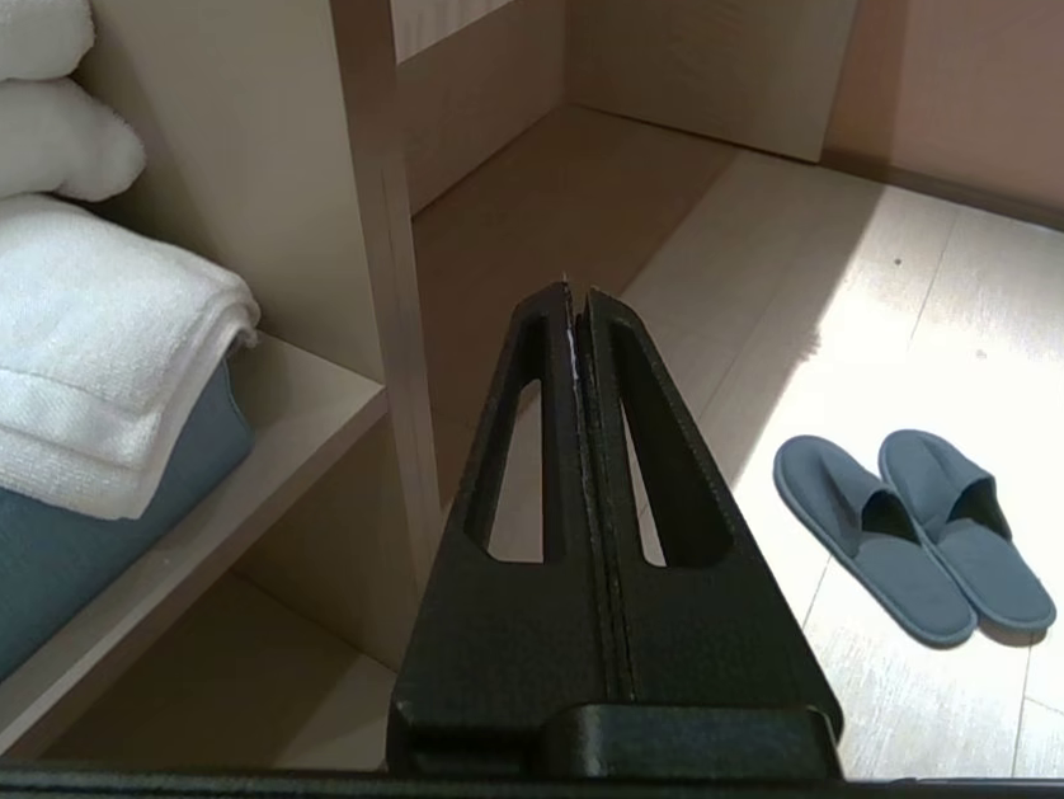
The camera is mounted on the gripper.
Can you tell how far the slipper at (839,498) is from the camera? It's roughly 89.5 centimetres from the lens.
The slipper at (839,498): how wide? Probably around 8.9 centimetres.
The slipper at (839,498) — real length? It measures roughly 27.2 centimetres.
